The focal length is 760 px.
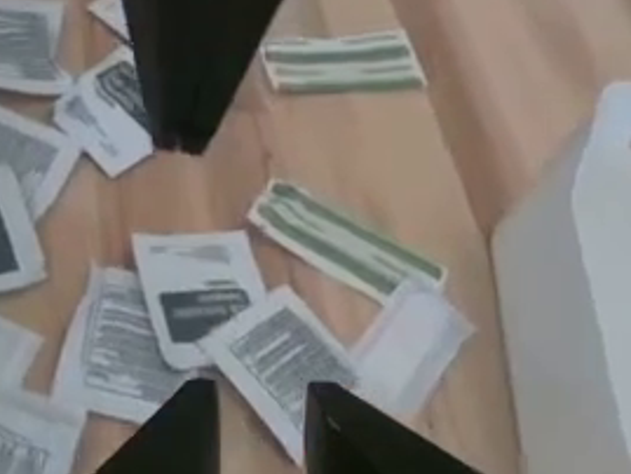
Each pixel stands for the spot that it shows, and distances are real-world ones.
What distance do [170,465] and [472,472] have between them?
31 mm

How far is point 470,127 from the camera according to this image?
390 millimetres

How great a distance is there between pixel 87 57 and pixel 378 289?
15.5cm

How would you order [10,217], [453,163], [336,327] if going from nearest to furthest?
1. [10,217]
2. [336,327]
3. [453,163]

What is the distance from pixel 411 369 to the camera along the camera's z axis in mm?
299

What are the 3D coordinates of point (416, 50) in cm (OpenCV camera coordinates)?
(5.0, -9.4, 40.8)

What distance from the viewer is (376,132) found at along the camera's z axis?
1.190 ft

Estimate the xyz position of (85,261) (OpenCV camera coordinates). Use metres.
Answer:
(-0.082, 0.009, 0.269)

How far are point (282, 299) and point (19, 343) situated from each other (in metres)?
0.099

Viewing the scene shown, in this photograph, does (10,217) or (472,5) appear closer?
(10,217)

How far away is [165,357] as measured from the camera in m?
0.261

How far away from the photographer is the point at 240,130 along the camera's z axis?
1.089 ft

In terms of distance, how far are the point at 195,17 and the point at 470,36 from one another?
329 mm

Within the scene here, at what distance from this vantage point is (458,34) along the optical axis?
1.409 feet

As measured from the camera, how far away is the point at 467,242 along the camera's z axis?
347 mm

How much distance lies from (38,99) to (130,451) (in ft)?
0.817

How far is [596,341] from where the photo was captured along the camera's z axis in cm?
26.6

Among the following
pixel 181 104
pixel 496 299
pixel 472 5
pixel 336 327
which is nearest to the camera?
pixel 181 104

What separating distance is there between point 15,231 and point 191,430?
0.655 feet

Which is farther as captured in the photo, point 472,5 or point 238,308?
point 472,5

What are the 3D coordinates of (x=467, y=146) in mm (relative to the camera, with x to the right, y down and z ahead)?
(71, -42, 382)

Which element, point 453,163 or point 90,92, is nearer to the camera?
point 90,92

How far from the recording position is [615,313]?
1.164 ft
